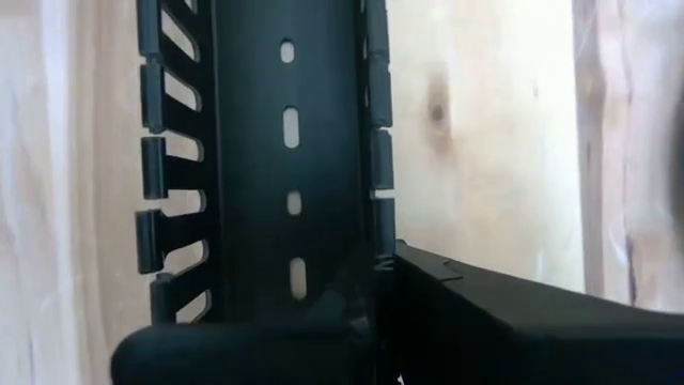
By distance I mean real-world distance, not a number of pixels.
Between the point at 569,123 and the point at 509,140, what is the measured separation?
0.020m

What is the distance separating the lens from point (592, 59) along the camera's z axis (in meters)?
0.104

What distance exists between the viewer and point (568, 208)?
110mm

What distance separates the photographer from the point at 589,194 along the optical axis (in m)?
0.107

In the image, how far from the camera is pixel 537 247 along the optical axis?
110 millimetres

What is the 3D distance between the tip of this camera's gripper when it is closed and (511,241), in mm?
43

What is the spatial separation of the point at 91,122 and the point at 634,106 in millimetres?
164

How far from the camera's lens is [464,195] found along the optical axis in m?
0.108

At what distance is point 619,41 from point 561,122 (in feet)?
0.096

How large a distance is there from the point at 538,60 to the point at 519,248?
59mm

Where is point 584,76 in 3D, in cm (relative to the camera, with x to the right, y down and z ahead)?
(7.4, -3.6, 10.5)

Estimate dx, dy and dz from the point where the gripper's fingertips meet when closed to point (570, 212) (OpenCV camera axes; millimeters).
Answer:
(62, -13, 1)

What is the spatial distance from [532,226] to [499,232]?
11 millimetres

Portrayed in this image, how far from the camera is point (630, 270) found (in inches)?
4.27

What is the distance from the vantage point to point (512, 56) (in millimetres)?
106

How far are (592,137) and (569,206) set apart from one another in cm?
2.2

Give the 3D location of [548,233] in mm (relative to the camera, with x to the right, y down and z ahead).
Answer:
(66, 12, 110)

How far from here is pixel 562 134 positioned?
0.108 metres

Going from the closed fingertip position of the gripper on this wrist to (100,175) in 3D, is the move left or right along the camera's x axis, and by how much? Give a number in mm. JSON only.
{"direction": "left", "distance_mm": 83}

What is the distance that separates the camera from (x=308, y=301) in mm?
110

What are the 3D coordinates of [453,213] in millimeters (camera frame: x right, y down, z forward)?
(34, 6, 108)
